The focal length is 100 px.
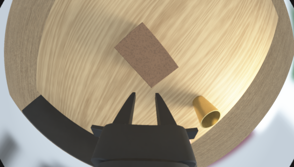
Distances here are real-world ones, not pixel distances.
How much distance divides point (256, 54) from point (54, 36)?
77.2cm

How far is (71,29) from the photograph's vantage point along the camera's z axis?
8.65 inches

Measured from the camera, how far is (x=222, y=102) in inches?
12.83

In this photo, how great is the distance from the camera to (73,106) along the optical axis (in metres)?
0.332

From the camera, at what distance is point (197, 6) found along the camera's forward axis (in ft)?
0.654

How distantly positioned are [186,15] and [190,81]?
191 millimetres

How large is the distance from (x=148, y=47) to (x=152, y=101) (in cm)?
19.2

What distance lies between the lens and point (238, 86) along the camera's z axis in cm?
29.7

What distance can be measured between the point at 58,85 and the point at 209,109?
0.521 m

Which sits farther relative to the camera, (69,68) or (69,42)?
(69,68)

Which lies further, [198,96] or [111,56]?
[198,96]

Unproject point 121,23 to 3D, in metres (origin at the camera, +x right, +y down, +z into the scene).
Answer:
(-0.064, -0.151, 0.225)

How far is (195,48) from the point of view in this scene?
249 millimetres

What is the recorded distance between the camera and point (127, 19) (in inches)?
8.67

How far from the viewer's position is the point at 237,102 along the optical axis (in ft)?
4.589

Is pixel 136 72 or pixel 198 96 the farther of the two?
pixel 198 96

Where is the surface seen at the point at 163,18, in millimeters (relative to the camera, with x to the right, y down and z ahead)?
(40, -163, 219)

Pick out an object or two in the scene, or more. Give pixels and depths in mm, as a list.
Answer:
- box [146,55]: 173 mm
- cup [204,110]: 241 mm
